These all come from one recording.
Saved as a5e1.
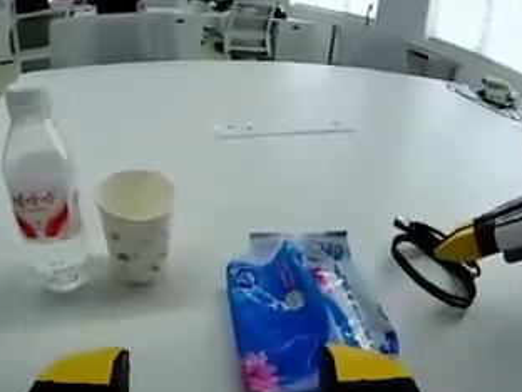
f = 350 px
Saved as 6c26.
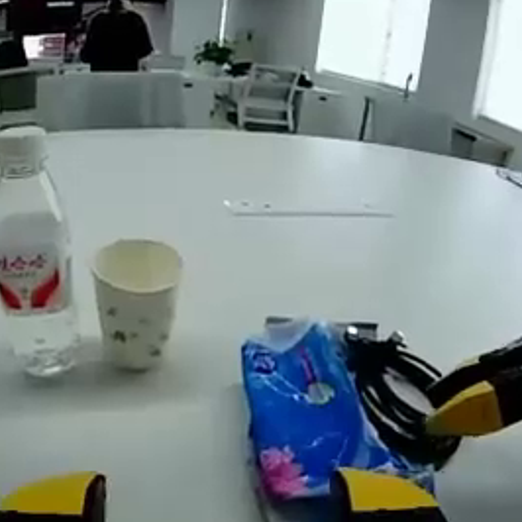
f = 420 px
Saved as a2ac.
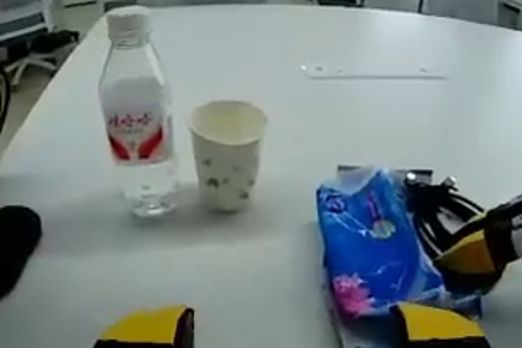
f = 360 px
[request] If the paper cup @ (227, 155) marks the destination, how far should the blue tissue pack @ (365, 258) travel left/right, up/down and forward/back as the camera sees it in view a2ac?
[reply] left by 10.1 centimeters, up by 7.3 centimeters, forward by 2.2 centimeters
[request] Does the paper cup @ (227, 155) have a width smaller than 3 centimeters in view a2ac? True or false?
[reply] false
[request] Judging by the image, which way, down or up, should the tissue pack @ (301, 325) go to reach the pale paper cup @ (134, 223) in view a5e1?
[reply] up
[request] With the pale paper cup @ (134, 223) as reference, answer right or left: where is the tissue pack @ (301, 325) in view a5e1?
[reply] right
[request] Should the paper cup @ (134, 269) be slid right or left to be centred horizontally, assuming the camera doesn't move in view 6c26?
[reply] right
